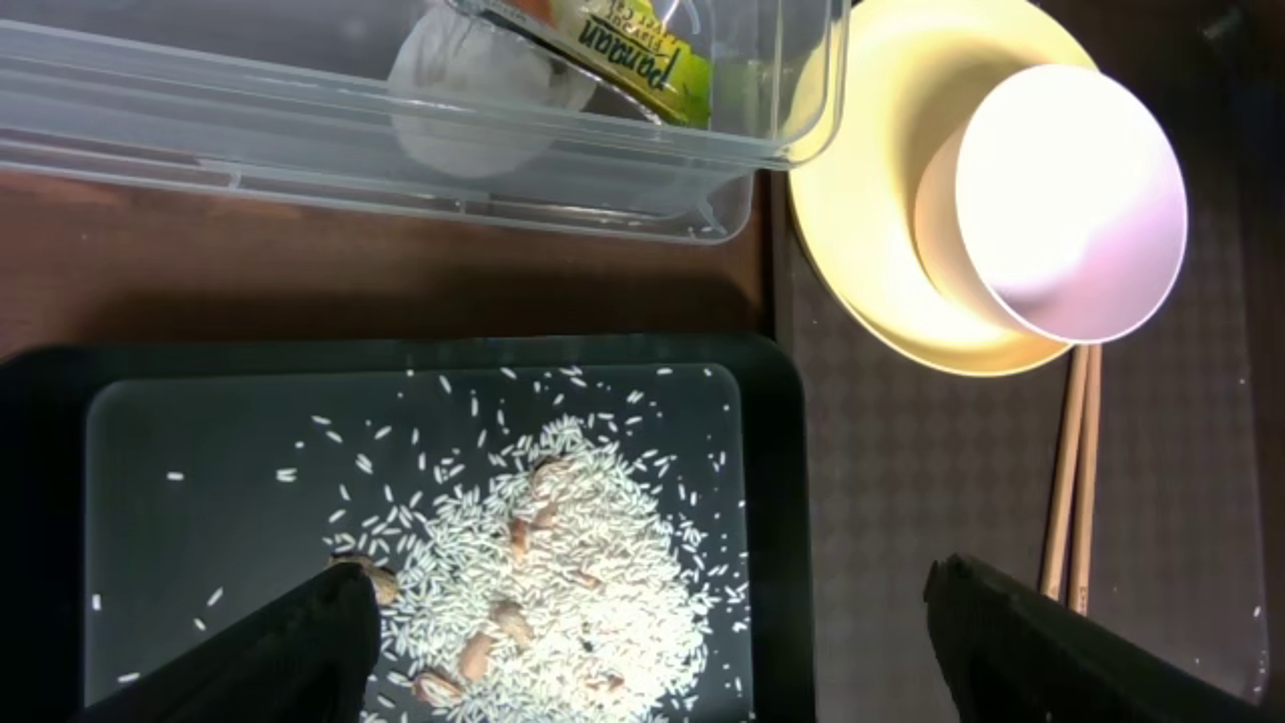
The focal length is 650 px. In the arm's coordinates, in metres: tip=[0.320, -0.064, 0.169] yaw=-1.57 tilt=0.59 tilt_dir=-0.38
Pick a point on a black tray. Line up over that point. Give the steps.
Black tray: at (193, 384)
Going straight down, the gripper lands at: (538, 481)
Error right in the image: about -0.126 m
Error up in the image: about 0.036 m
Image right, in the arm's axes = (cos(yaw), sin(yaw)) = (cos(-1.57), sin(-1.57)) = (0.001, -1.000)
Image up, in the arm's axes = (-sin(yaw), cos(yaw)) = (1.000, 0.001)
Move = error right * image right + error up * image up = -0.126 * (0.001, -1.000) + 0.036 * (1.000, 0.001) = (0.036, 0.126) m
New position = tip + move = (0.320, -0.064) + (0.036, 0.126) = (0.356, 0.062) m
Length of the move = sqrt(0.036^2 + 0.126^2) = 0.131 m
Lined up to begin with (within 0.02 m)? 0.131 >= 0.02, so no
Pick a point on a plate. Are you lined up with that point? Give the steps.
Plate: at (934, 49)
Going straight down, the gripper lands at: (538, 481)
Error right in the image: about 0.183 m
Error up in the image: about 0.206 m
Image right, in the arm's axes = (cos(yaw), sin(yaw)) = (cos(-1.57), sin(-1.57)) = (0.001, -1.000)
Image up, in the arm's axes = (-sin(yaw), cos(yaw)) = (1.000, 0.001)
Move = error right * image right + error up * image up = 0.183 * (0.001, -1.000) + 0.206 * (1.000, 0.001) = (0.206, -0.183) m
New position = tip + move = (0.320, -0.064) + (0.206, -0.183) = (0.526, -0.247) m
Length of the move = sqrt(0.206^2 + (-0.183)^2) = 0.276 m
Lined up (within 0.02 m)? 0.276 >= 0.02, so no
